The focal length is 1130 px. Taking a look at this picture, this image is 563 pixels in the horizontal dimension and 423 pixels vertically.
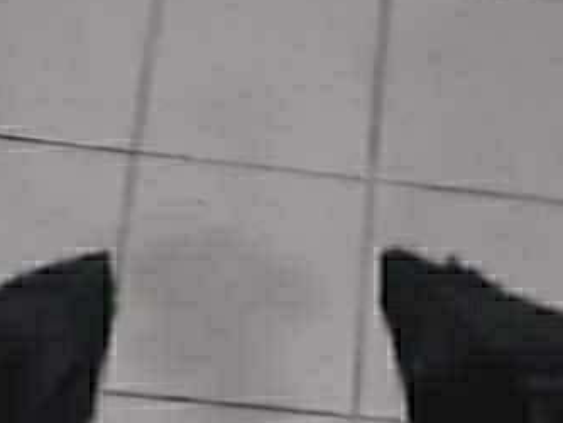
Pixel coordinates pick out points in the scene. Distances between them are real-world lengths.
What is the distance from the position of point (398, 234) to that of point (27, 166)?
44.7cm

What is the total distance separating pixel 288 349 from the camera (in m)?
1.286

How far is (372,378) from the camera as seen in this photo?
1.285 meters

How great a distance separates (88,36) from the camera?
4.524 feet

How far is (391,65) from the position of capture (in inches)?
55.61

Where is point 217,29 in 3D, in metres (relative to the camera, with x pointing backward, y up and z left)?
(-1.400, 0.226, 0.080)

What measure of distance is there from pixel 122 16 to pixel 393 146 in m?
0.371

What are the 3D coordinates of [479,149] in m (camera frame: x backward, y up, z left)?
(-1.391, 0.076, -0.244)

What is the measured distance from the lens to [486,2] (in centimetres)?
145.5

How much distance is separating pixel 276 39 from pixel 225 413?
0.470m

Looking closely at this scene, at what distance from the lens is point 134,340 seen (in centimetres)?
126.9

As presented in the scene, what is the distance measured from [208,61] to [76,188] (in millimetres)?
229

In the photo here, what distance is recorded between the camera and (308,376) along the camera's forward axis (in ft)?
4.193

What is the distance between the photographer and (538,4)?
1463mm

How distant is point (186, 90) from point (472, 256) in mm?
400

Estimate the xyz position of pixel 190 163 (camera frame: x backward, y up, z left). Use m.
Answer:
(-1.342, 0.058, 0.109)

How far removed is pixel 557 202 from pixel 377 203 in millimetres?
224

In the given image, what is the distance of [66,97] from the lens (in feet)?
4.432
